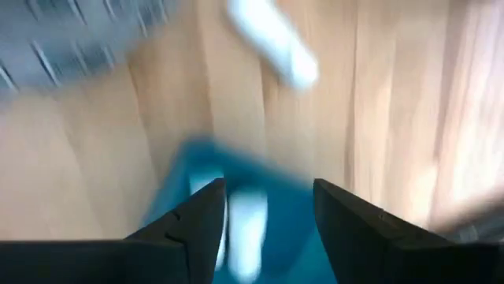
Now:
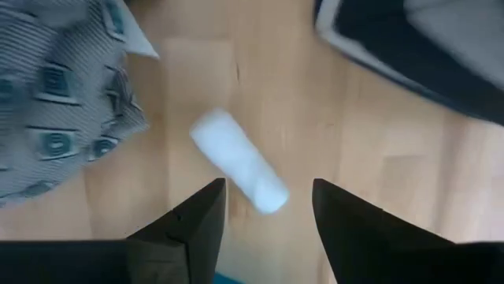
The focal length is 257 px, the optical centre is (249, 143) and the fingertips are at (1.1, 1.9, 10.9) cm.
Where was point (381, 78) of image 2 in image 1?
out of view
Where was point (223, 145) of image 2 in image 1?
[254, 19]
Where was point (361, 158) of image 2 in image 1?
[376, 39]
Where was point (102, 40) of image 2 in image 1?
out of view
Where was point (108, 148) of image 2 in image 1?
[149, 25]
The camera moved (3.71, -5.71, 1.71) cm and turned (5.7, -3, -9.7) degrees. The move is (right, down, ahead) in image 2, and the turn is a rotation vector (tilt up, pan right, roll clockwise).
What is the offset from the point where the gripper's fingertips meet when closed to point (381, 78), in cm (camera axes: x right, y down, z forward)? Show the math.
Same point in image 1: out of view, so can't triangulate
Depth by eye ≈ 19.9 cm
Right of the camera = (x - centre x) × depth / focal length = (381 - 249) × 19.9 / 257 = 10.2 cm
Down from the camera = (y - centre y) × depth / focal length = (78 - 143) × 19.9 / 257 = -5.0 cm
Offset = (right, down, depth) - fingertips = (10.2, -5.0, 19.9) - (1.1, 1.9, 10.9) = (9.1, -6.9, 9.0) cm
Would the fingertips close on that exact spot? no
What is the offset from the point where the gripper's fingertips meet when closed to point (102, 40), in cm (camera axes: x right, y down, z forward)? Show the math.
Same point in image 1: out of view, so can't triangulate
Depth by eye ≈ 10.7 cm
Right of the camera = (x - centre x) × depth / focal length = (102 - 249) × 10.7 / 257 = -6.1 cm
Down from the camera = (y - centre y) × depth / focal length = (40 - 143) × 10.7 / 257 = -4.3 cm
Offset = (right, down, depth) - fingertips = (-6.1, -4.3, 10.7) - (1.1, 1.9, 10.9) = (-7.2, -6.2, -0.2) cm
Would the fingertips close on that exact spot? no
